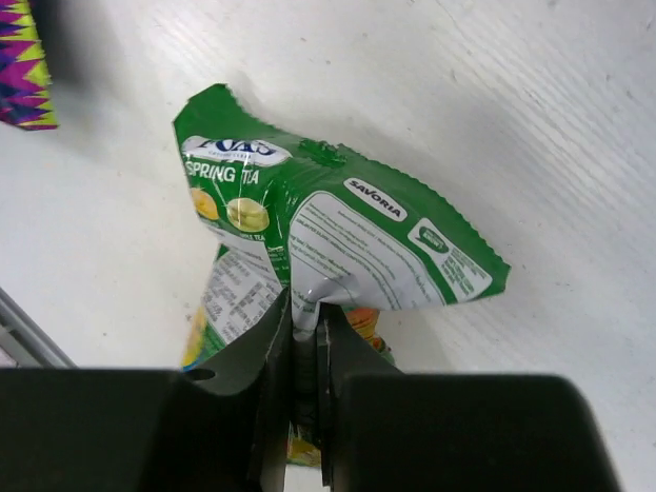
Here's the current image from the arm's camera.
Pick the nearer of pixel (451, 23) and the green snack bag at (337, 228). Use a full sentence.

Of the green snack bag at (337, 228) and pixel (451, 23), the one nearer the lens is the green snack bag at (337, 228).

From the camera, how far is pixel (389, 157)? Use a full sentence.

The estimated depth of pixel (389, 157) from the camera is 6.7 inches.

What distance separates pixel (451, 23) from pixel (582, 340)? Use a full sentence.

The real-world distance between pixel (451, 23) and pixel (582, 340) is approximately 5.3 inches.

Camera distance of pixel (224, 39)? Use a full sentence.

Judging by eye, pixel (224, 39) is 7.0 inches from the camera.

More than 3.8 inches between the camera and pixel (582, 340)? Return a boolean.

True

